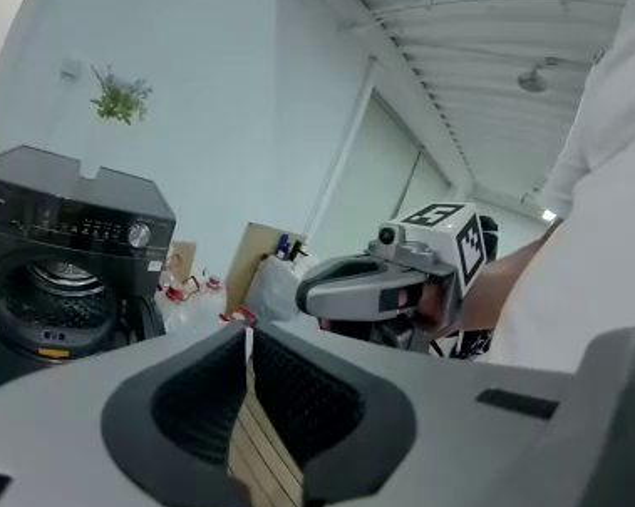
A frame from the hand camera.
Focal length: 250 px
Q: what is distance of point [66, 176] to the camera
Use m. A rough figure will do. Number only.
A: 0.48
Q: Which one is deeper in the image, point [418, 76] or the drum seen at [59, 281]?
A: point [418, 76]
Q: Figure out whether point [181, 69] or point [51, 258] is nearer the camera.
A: point [51, 258]
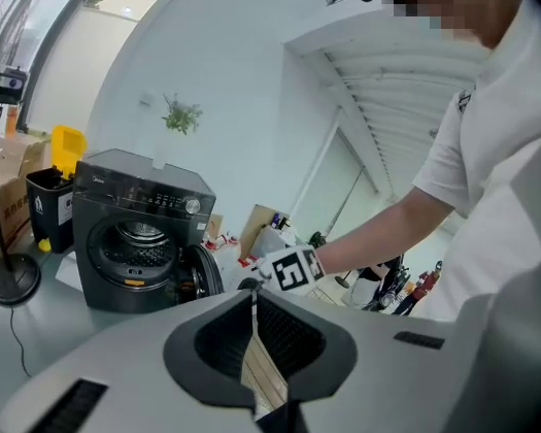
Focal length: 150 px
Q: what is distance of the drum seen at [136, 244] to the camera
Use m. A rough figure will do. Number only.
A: 0.74
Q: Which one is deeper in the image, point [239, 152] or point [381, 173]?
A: point [381, 173]
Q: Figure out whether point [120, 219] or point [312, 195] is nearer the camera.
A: point [120, 219]
